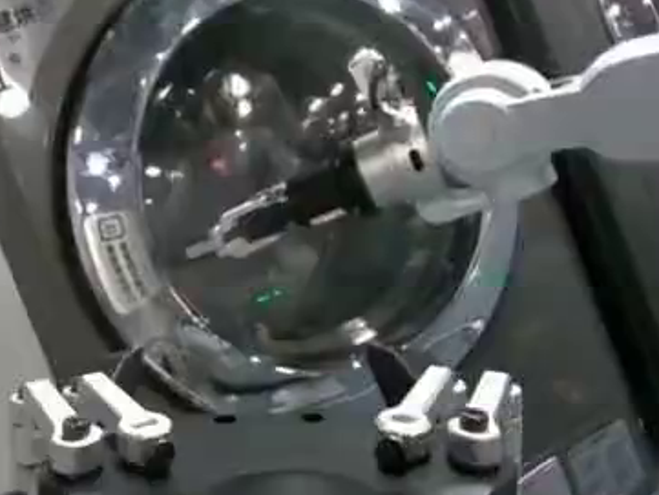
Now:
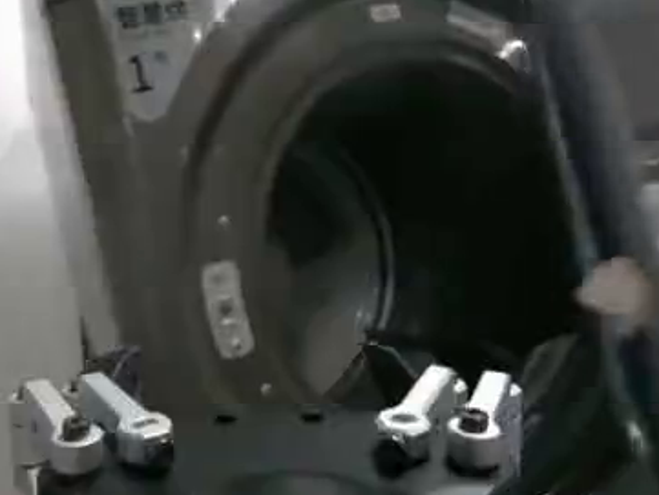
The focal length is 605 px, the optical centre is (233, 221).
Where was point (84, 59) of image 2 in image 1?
out of view
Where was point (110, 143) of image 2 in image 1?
out of view
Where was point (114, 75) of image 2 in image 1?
out of view
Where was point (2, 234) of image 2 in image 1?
out of view
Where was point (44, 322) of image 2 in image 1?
[18, 297]
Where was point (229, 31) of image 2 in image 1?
[73, 27]
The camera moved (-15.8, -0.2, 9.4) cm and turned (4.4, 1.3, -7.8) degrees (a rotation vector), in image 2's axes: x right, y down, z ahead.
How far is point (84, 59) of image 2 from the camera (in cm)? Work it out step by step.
In image 1: out of view, so can't triangulate
Estimated depth ≈ 55.3 cm
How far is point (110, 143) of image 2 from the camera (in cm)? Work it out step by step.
In image 1: out of view, so can't triangulate
Estimated depth ≈ 54.7 cm
